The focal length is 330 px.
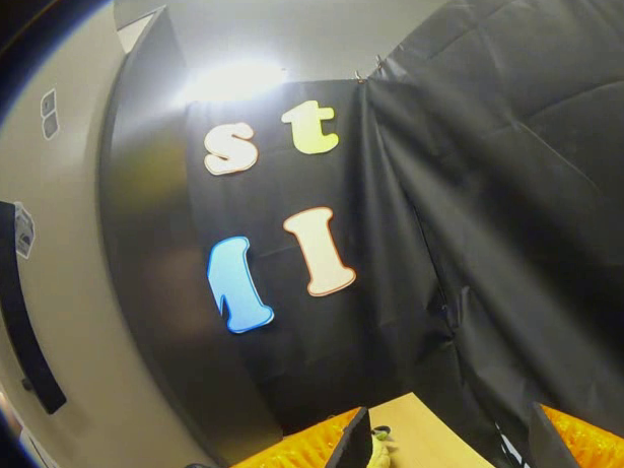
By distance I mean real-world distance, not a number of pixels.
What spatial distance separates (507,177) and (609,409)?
627 millimetres

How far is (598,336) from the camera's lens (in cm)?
40.6

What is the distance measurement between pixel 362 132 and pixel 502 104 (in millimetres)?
727

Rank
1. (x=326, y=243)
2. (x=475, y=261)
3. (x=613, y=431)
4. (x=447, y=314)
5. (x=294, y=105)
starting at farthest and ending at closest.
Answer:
(x=294, y=105)
(x=326, y=243)
(x=447, y=314)
(x=475, y=261)
(x=613, y=431)

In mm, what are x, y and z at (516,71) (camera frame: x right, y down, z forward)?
(392, -437, 537)

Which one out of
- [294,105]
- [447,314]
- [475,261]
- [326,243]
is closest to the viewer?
[475,261]

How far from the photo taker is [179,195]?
23.00 inches

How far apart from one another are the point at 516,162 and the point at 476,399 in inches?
31.69

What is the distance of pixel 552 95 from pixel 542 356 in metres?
0.65

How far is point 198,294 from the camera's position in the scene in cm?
54.3

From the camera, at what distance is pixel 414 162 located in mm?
1011

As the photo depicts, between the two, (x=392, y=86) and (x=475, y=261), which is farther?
(x=392, y=86)

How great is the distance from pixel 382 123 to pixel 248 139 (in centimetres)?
51.9

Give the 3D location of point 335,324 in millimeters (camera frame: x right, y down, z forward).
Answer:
(64, 320, 998)

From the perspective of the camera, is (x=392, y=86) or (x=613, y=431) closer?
(x=613, y=431)

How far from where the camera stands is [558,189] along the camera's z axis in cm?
47.4

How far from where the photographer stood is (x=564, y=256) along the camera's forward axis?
47.8cm

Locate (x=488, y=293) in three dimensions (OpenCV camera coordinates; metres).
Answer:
(0.436, 0.168, 0.709)

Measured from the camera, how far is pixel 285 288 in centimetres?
99.4

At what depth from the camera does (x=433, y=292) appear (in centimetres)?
96.0

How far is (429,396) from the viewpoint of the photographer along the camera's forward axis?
2.977 ft

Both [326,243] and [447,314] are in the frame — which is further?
[326,243]

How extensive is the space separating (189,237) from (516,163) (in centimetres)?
67.6
